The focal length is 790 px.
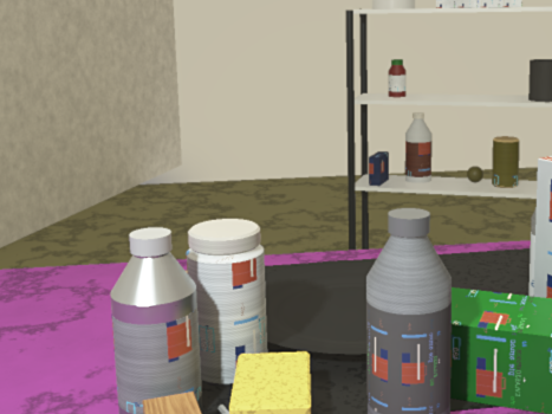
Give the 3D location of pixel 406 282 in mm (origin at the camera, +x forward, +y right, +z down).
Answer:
(549, 90, 52)

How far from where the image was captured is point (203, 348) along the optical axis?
65.7cm

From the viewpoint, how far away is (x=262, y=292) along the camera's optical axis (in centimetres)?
66.1

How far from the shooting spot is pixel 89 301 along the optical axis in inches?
34.32

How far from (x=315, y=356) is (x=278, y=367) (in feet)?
0.337

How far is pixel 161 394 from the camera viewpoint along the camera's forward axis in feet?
1.942

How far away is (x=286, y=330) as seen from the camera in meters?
0.751

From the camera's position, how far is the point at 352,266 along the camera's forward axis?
0.899 m

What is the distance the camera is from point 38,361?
0.732m

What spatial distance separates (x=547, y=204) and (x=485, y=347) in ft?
0.472

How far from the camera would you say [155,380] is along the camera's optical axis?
58.9 centimetres

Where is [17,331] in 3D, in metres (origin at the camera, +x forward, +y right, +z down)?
(0.799, -0.251, 0.121)

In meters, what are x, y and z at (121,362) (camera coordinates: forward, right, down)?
(0.596, -0.112, 0.113)

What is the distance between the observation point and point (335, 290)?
33.75 inches
